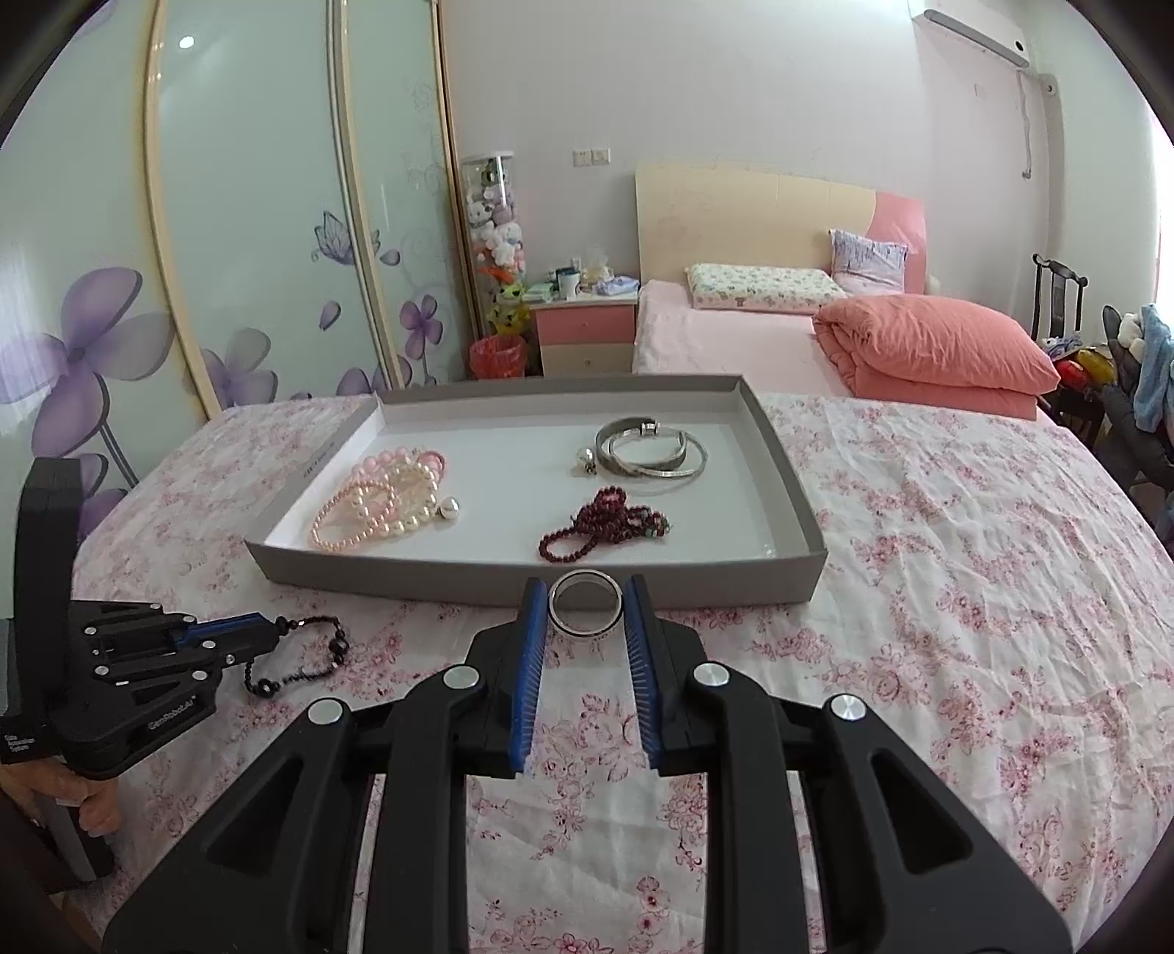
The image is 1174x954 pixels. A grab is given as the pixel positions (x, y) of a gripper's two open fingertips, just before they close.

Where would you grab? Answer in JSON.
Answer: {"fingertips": [[582, 451], [701, 449]]}

